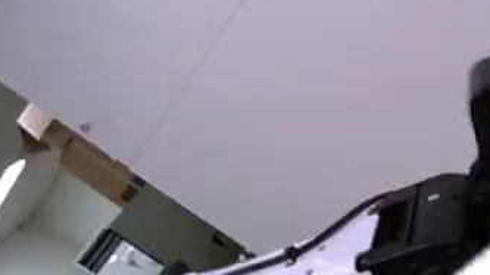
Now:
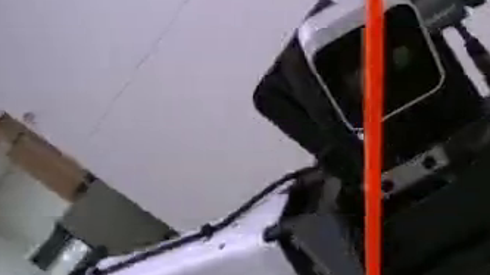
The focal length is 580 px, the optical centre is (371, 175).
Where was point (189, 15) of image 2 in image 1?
[239, 21]
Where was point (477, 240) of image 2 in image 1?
moved
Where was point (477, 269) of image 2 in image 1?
moved
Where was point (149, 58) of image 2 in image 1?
[200, 65]
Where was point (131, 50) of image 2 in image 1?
[183, 59]
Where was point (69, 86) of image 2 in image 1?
[124, 96]
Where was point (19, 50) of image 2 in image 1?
[75, 63]
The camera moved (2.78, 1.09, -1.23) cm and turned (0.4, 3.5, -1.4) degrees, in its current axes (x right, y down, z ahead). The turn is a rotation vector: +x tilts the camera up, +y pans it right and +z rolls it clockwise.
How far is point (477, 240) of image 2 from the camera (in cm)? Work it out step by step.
Match in image 1: it moved, so can't triangulate
Depth ≈ 24.7 cm
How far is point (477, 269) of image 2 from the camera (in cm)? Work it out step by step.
Match in image 1: it moved, so can't triangulate
Depth ≈ 24.5 cm
